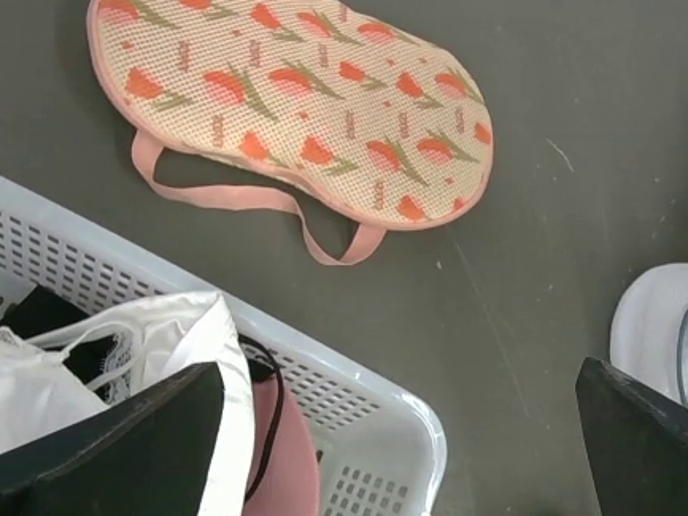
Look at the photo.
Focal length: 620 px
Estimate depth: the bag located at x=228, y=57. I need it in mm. Around 433 millimeters.
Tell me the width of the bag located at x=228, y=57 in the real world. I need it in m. Around 0.190 meters.
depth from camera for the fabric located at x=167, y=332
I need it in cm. Around 33.5 centimeters.
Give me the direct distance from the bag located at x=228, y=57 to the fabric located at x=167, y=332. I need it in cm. Around 21.1 centimeters.
